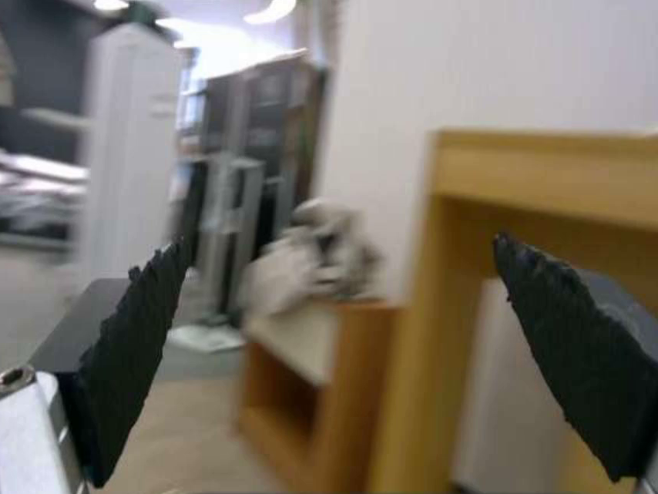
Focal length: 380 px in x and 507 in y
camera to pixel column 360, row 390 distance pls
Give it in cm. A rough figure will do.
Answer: Around 105cm
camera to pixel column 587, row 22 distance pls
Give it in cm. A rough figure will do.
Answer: Around 105cm
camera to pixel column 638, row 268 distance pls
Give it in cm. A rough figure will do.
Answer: Around 65cm
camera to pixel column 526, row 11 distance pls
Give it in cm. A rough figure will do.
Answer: Around 116cm
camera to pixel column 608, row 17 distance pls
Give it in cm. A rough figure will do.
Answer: Around 102cm
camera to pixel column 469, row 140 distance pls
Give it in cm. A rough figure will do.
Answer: Around 74cm
